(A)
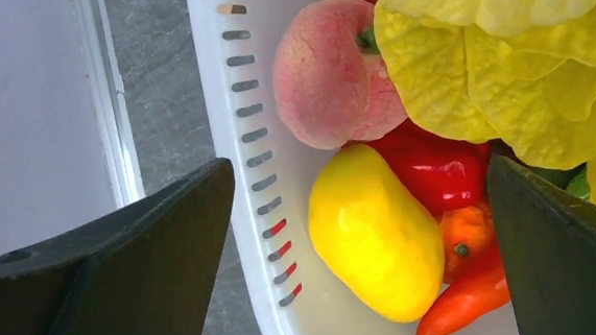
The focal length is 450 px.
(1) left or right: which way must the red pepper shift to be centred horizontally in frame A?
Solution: left
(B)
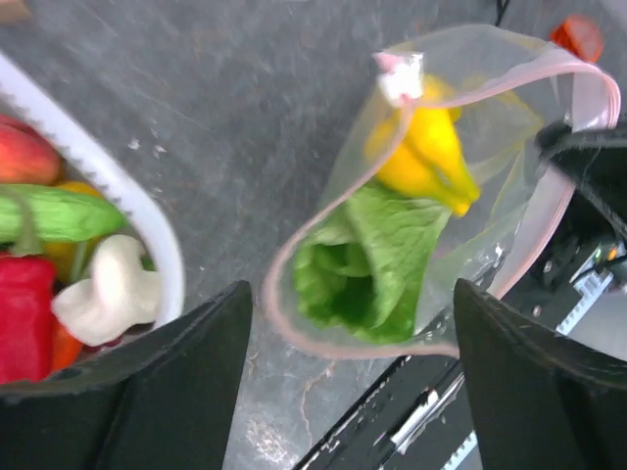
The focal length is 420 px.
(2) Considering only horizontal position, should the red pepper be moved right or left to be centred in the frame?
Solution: right
